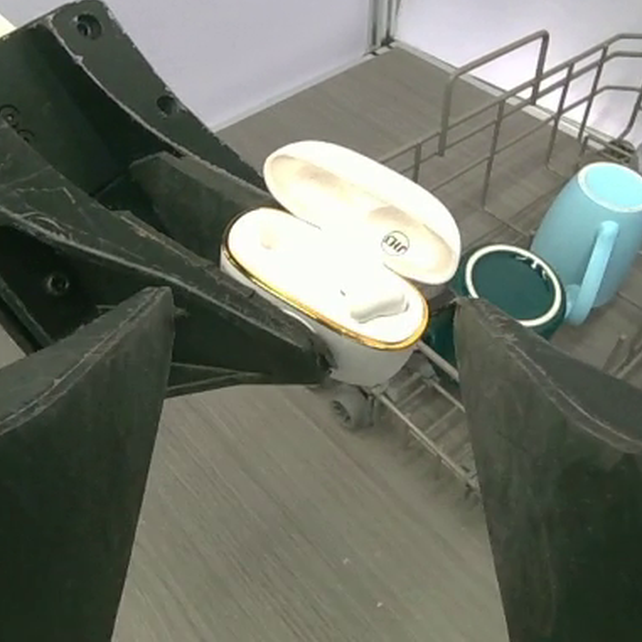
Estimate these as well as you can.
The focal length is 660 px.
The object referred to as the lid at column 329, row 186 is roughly 2.0 inches long.
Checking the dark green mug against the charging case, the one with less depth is the charging case.
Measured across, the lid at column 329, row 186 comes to 0.8 inches.
